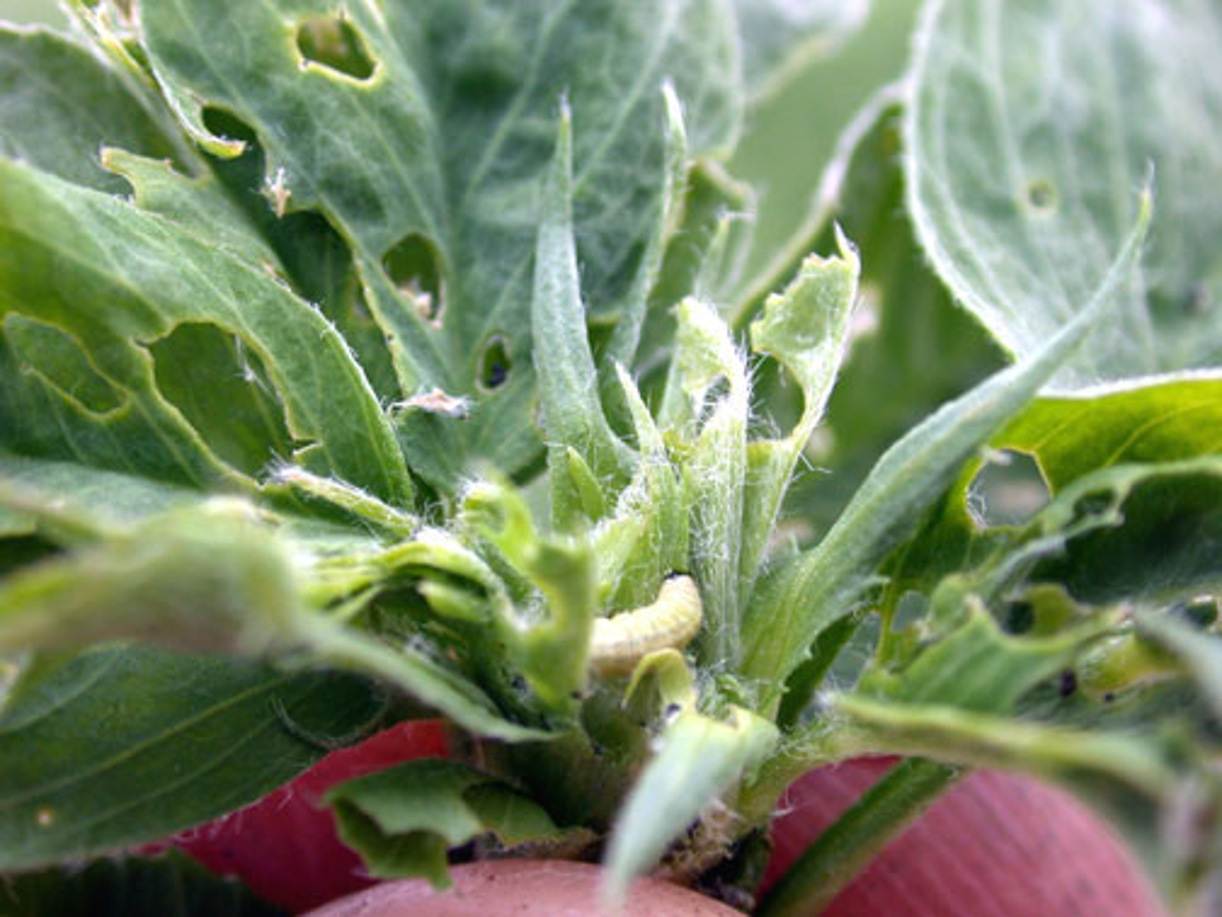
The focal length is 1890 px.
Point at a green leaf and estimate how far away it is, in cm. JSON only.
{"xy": [903, 496], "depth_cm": 7.9}
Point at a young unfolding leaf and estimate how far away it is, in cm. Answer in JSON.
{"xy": [570, 352], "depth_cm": 8.6}
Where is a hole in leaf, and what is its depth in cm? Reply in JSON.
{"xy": [221, 394], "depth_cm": 9.0}
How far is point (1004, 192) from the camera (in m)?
0.112
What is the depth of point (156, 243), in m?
0.082
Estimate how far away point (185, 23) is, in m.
0.092
